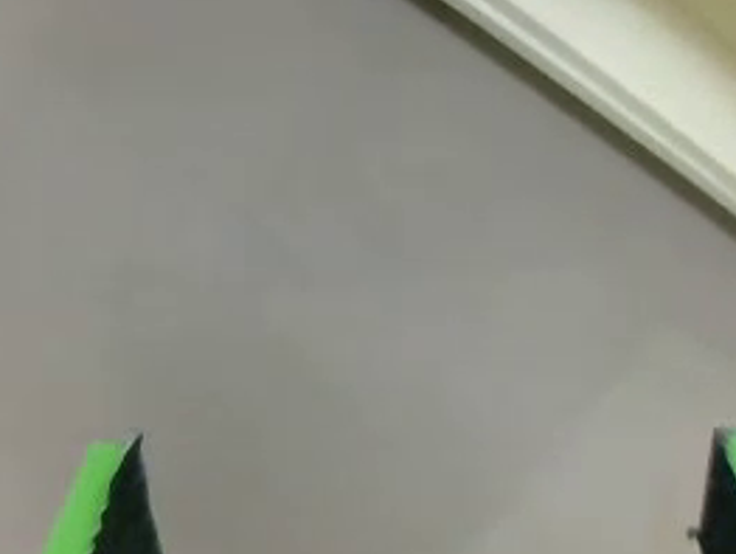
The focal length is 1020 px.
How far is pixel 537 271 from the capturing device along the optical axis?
499mm

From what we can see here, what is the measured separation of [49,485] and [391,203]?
0.213 m

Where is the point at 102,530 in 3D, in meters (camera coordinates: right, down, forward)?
(-0.032, 0.031, 0.120)

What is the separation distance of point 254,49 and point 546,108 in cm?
15.0

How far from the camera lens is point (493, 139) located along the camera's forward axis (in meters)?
0.500

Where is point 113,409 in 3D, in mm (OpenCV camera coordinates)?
(-119, 63, 468)

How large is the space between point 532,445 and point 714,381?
0.341ft

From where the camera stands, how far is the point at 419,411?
0.486 m

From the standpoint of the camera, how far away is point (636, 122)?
457 millimetres

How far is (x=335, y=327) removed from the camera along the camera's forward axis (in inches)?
19.06

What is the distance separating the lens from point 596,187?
1.658 ft

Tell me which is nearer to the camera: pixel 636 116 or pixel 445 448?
pixel 636 116

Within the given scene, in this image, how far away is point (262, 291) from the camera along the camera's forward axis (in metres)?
0.481

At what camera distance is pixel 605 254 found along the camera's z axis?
0.504 metres

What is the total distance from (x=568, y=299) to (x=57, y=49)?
281 millimetres

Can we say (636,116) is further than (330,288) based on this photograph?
No

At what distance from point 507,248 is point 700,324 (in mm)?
111

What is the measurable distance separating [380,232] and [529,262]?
7.5 centimetres

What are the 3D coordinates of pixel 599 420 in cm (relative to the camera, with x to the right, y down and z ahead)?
(11.5, 7.3, 49.7)

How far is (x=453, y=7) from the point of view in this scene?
50.2cm
